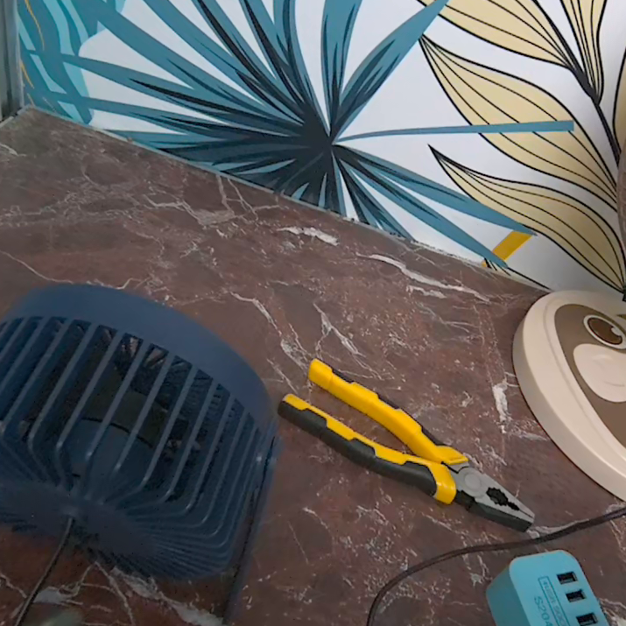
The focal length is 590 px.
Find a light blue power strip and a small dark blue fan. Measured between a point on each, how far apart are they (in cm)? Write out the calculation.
Light blue power strip: at (551, 621), depth ≈ 31.6 cm
Small dark blue fan: at (101, 424), depth ≈ 20.3 cm
Difference in the image plane ≈ 22.7 cm
Depth difference = 31.6 - 20.3 = 11.3 cm
Total distance = sqrt(difference in the image plane^2 + depth difference^2) = sqrt(22.7^2 + 11.3^2) = 25.4 cm
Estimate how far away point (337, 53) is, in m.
0.521
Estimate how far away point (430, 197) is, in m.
0.590
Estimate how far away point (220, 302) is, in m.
0.448
